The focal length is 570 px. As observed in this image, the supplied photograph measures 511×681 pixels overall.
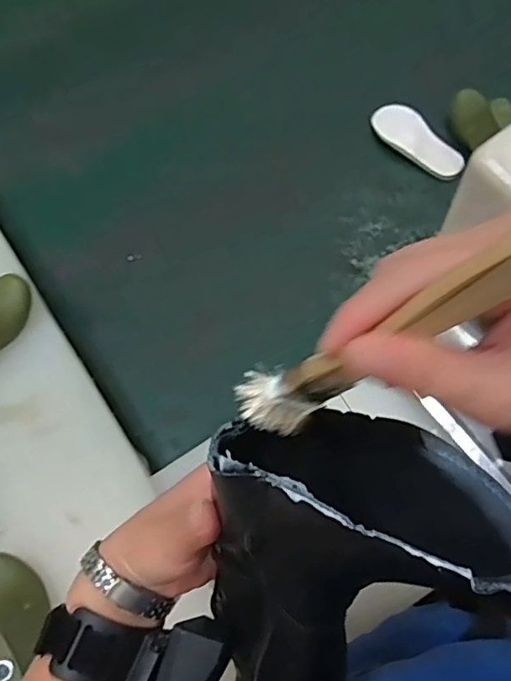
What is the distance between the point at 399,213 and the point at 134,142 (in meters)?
0.389

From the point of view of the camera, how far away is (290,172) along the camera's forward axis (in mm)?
802

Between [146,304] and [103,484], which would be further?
[146,304]

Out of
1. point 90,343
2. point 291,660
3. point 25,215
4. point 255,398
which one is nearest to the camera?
point 255,398

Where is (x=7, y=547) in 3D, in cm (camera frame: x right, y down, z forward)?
(-24.0, 20.6, 54.6)

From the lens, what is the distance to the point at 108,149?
0.861m

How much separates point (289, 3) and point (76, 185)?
420 millimetres

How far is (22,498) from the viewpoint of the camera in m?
0.573

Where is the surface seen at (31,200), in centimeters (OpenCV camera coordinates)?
(-28.6, -17.1, 80.3)

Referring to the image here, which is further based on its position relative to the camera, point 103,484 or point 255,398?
point 103,484

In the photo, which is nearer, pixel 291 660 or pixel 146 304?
pixel 291 660

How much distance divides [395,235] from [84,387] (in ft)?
1.315

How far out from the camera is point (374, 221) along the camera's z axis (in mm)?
720

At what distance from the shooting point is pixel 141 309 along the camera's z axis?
715 mm

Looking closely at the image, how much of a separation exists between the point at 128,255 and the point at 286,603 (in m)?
0.582

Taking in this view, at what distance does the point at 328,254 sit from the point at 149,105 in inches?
14.91

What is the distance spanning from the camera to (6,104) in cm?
87.4

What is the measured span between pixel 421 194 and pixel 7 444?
55.8 cm

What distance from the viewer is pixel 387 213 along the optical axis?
721mm

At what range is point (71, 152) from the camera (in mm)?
855

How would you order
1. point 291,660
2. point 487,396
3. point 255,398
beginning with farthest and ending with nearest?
point 291,660 > point 255,398 > point 487,396

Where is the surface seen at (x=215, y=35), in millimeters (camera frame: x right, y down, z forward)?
(-53, -440, 947)

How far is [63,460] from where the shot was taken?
23.14 inches
